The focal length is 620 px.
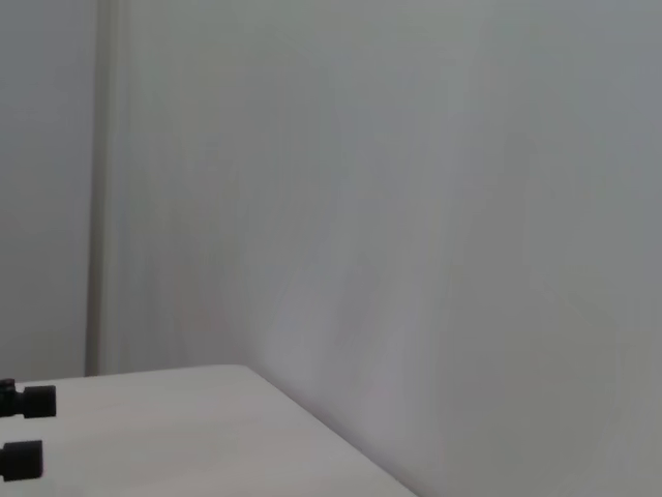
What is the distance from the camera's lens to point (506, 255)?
0.57 m

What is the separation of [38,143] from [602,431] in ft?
3.86

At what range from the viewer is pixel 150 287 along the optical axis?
1240 mm

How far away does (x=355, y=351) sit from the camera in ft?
2.44

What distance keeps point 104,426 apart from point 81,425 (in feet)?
0.08

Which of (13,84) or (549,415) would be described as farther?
(13,84)

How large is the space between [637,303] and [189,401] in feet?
1.80

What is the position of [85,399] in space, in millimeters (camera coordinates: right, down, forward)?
(-311, 184, 779)

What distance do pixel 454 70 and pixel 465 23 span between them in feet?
0.15

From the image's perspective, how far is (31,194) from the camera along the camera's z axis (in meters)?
1.28

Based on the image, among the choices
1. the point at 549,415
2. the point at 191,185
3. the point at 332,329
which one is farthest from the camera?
the point at 191,185

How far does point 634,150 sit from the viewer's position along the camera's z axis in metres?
0.48

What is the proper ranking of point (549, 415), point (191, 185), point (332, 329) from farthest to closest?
point (191, 185) > point (332, 329) > point (549, 415)

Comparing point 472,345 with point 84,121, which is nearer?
point 472,345

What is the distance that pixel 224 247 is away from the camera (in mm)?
999

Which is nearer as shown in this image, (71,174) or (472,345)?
(472,345)

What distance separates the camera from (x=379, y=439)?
0.71 m

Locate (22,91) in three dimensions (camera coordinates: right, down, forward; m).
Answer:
(-0.612, -0.307, 1.225)

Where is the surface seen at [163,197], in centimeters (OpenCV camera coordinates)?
(-33.0, -10.0, 119.1)

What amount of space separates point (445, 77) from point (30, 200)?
38.72 inches

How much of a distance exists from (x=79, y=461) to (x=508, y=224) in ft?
1.58

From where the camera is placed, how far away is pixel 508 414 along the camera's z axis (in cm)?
57.2

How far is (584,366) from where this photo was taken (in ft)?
1.68
